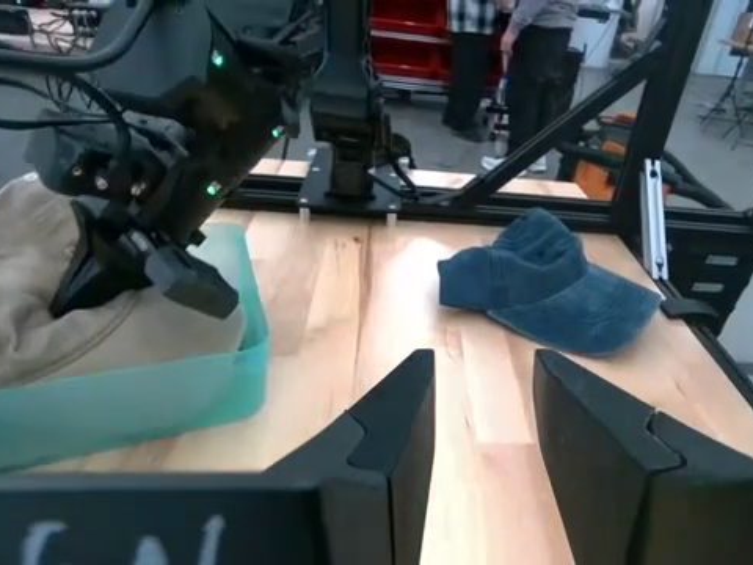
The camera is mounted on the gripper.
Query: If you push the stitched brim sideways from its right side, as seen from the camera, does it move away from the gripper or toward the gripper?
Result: toward the gripper
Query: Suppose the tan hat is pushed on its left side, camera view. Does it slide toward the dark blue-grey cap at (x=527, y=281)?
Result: yes
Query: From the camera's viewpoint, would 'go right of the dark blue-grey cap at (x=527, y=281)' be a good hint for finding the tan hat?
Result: no
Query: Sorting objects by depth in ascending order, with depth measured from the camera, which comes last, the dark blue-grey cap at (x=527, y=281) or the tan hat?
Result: the dark blue-grey cap
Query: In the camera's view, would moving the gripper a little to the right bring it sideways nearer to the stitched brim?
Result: yes
